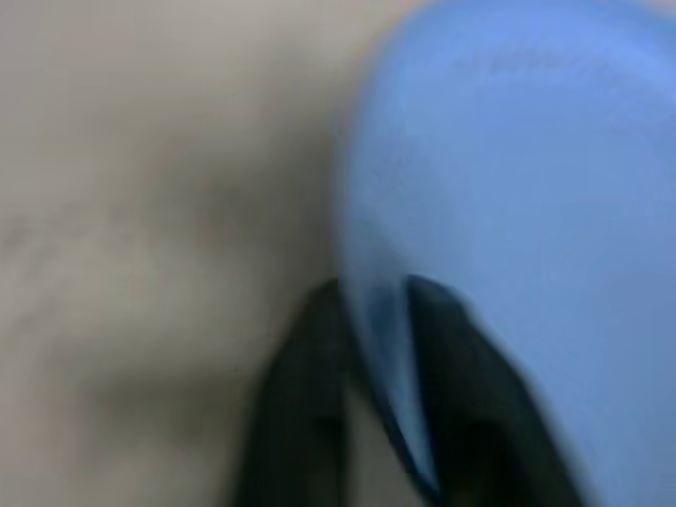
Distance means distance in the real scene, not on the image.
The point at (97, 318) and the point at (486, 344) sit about 3.3 inches from each other.
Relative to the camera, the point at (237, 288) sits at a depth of 4.1 inches.
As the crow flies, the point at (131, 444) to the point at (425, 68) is 5.1 inches.
